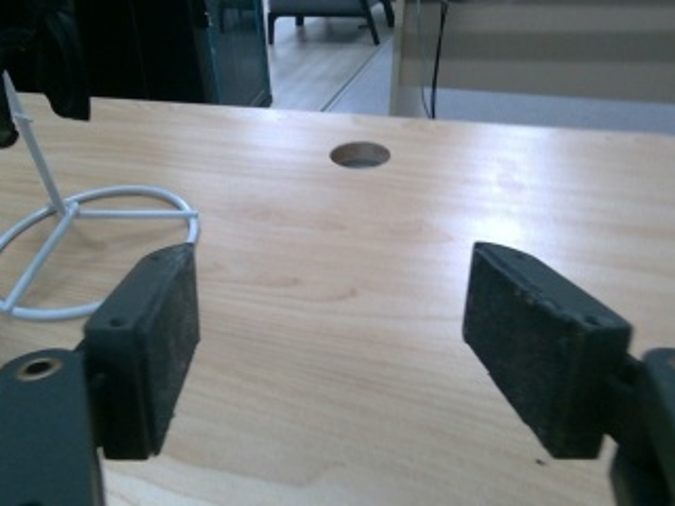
Question: Does point (427, 32) appear closer to the camera than point (410, 336) in this picture?
Answer: no

Question: Camera distance of point (435, 414)? No need to be exact.
Answer: approx. 8 inches

Question: Estimate depth: point (538, 213). No need to be exact.
Answer: approx. 12 inches

Question: Does the gap between the lens and point (315, 178) exceed 20 inches?
Answer: no

